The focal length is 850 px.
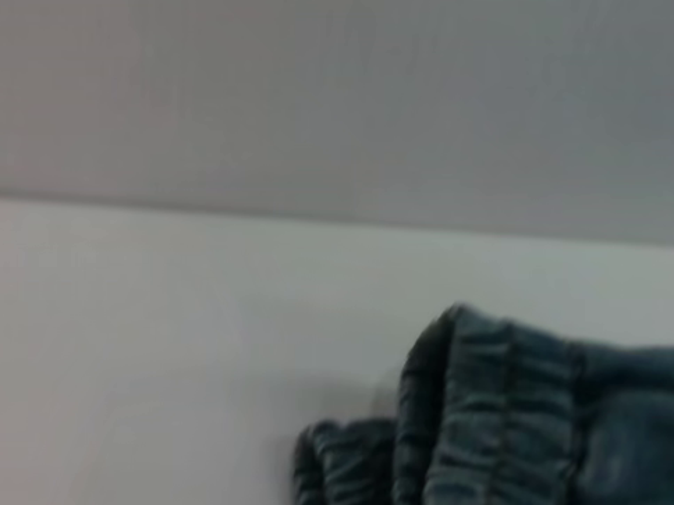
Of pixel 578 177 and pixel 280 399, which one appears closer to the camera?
pixel 280 399

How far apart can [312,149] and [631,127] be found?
0.129 metres

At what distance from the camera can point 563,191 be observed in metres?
0.374

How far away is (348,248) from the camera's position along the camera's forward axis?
0.364 metres

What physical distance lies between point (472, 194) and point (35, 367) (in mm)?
193

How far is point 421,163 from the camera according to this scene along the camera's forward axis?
35.8 centimetres

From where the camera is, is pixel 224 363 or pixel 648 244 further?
pixel 648 244

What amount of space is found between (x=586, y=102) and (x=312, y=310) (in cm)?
13.6

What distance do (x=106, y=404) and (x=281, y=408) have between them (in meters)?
0.060

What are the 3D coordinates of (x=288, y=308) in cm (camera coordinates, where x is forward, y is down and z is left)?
(33.2, 2.2, 1.9)

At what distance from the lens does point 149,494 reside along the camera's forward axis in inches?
10.44

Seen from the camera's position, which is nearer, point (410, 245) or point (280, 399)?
point (280, 399)

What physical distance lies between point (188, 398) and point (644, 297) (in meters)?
0.201

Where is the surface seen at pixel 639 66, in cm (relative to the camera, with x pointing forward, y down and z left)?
(33.2, -7.1, -11.5)

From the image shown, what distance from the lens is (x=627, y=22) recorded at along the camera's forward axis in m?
0.318

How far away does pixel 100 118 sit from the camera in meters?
0.331

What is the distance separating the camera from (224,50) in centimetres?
31.2

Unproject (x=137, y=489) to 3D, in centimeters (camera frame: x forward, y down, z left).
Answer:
(26.6, 7.4, 6.3)

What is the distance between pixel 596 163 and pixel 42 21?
0.228 metres

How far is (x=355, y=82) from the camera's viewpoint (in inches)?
12.88

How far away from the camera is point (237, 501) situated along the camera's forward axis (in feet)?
0.882
